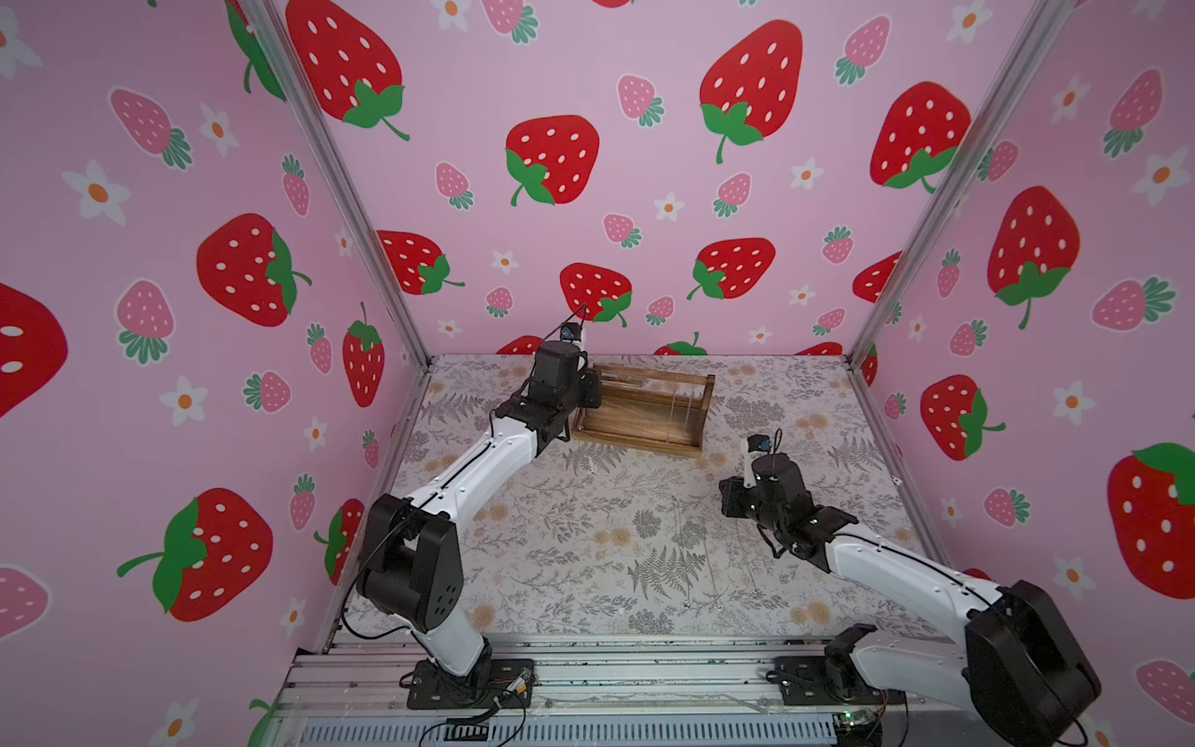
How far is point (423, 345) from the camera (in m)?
1.235
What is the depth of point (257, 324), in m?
0.700
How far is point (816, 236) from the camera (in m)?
1.019
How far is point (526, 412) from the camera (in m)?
0.630
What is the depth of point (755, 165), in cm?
88.9
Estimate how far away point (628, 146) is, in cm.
86.6
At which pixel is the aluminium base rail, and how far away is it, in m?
(593, 692), 0.753 m
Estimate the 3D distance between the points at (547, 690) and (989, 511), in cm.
84.7
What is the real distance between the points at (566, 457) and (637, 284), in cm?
44.8
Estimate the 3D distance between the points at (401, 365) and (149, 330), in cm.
64.3
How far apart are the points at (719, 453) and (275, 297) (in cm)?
90.0
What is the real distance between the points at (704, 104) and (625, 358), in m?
0.608
